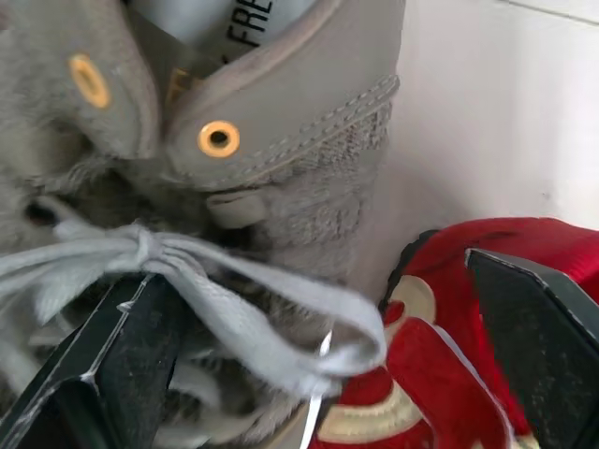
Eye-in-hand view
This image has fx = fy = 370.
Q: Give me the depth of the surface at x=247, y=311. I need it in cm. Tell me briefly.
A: 8.0 centimeters from the camera.
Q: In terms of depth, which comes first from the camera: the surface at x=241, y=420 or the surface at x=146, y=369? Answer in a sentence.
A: The closer one is the surface at x=146, y=369.
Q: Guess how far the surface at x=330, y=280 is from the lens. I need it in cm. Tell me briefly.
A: 9.8 centimeters or so.
